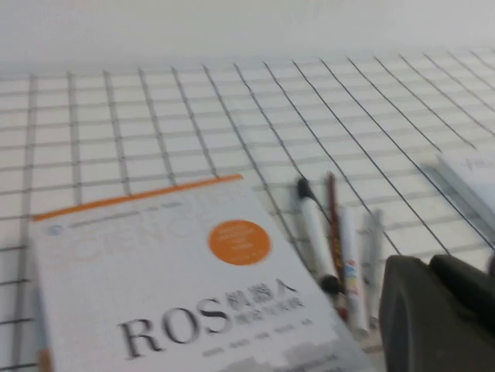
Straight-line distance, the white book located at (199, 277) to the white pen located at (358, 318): 0.13 m.
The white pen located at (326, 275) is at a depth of 0.40 m.
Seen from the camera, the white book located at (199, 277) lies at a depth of 0.35 m.
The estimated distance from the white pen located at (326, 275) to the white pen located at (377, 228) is 0.10 m.
